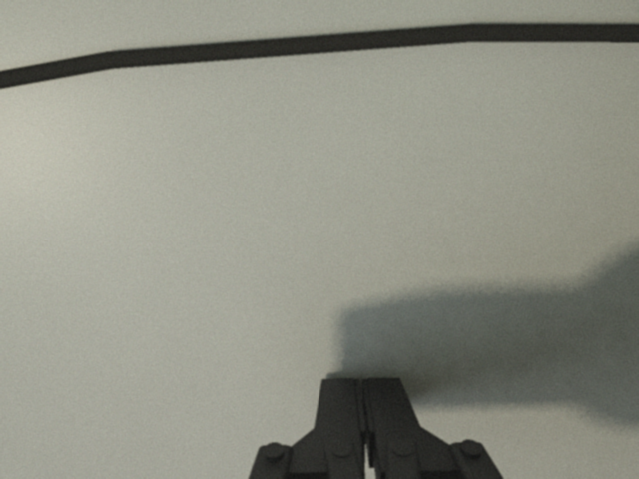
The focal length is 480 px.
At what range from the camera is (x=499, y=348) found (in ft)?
0.443

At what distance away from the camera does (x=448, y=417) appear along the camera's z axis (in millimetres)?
144

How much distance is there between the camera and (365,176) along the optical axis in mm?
117

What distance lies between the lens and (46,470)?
0.149m

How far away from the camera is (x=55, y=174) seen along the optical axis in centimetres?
11.6

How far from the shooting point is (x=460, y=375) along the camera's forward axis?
0.453ft

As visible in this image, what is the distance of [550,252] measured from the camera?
0.125 meters
